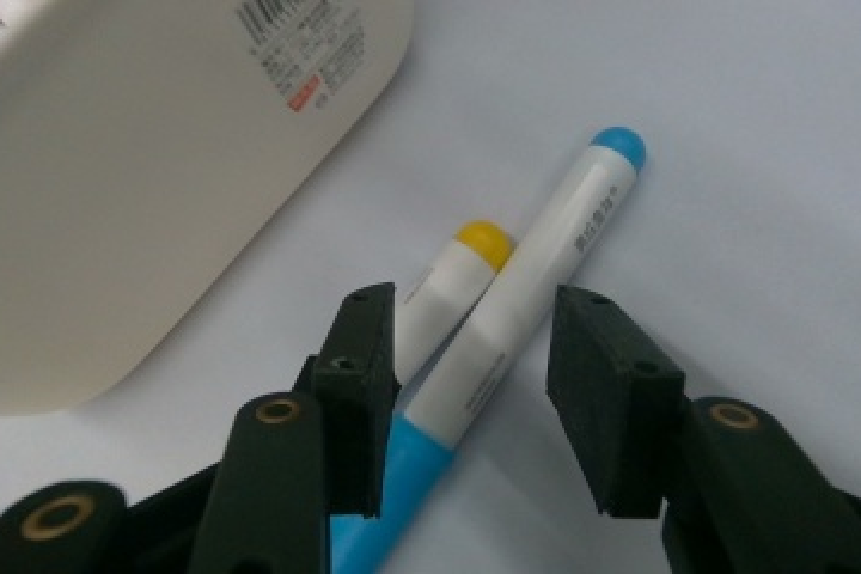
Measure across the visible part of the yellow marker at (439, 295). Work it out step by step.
Real span: about 1.3 cm
Edge pixels: (422, 281), (462, 314)
Span in the image = sqrt((462 - 422)^2 + (314 - 281)^2) = 52 px
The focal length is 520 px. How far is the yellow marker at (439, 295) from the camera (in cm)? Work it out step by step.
Distance from the camera = focal length * real span / span in the image = 520 * 1.3 / 52 = 13.0 cm
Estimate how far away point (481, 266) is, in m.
0.129
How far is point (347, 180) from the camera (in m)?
0.154
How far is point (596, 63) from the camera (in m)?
0.150
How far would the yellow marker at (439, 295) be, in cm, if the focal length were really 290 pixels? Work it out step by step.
Distance from the camera = focal length * real span / span in the image = 290 * 1.3 / 52 = 7.2 cm
